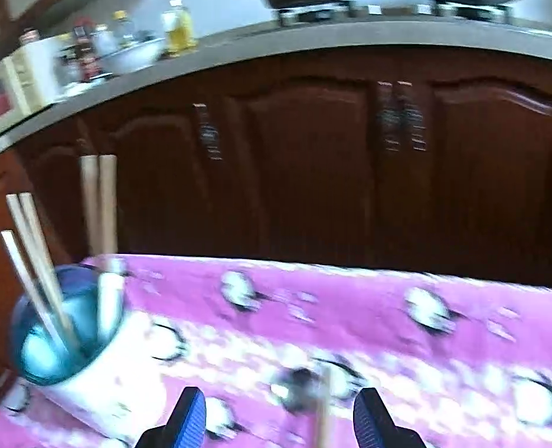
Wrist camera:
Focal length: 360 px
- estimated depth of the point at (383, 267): 86 cm
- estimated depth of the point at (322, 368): 31 cm
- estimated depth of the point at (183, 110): 79 cm
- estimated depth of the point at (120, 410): 26 cm
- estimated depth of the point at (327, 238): 87 cm
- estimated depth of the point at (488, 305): 28 cm
